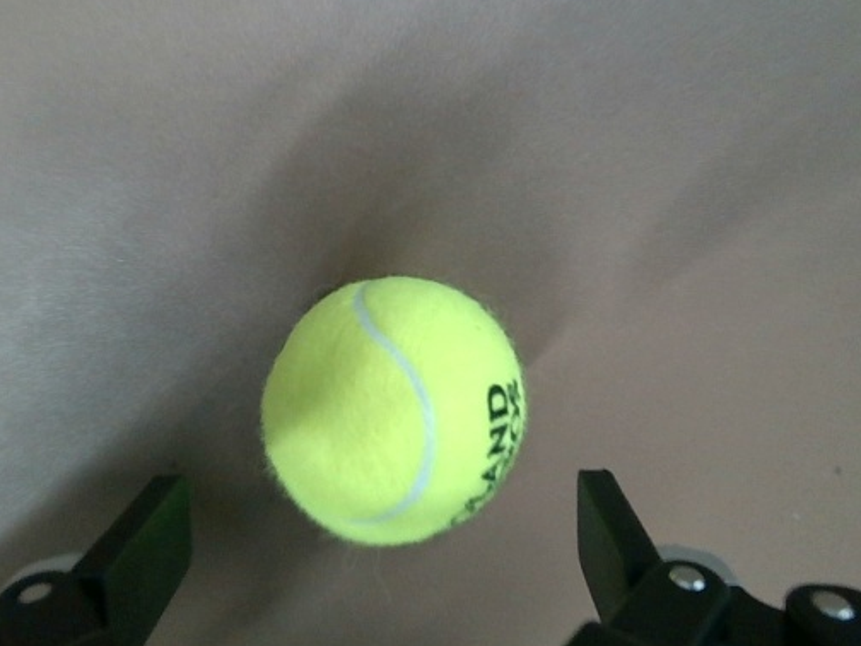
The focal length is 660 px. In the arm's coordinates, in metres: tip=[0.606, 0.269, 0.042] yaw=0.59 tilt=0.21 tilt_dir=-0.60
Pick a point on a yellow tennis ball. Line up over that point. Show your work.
Yellow tennis ball: at (395, 402)
Spot straight below the gripper: (384, 484)
Offset right in the picture ≈ 0.003 m
Offset up in the picture ≈ 0.028 m
Picture right, in the arm's axes = (cos(yaw), sin(yaw)) = (cos(0.59), sin(0.59)) = (0.831, 0.556)
Picture up, in the arm's axes = (-sin(yaw), cos(yaw)) = (-0.556, 0.831)
Move = offset right × picture right + offset up × picture up = 0.003 × (0.831, 0.556) + 0.028 × (-0.556, 0.831) = (-0.013, 0.025) m
Goal = tip + move = (0.606, 0.269) + (-0.013, 0.025) = (0.593, 0.294) m
Length of the move = √((-0.013)² + 0.025²) = 0.028 m
Already lined up (within 0.02 m)? 0.028 ≥ 0.02, so no
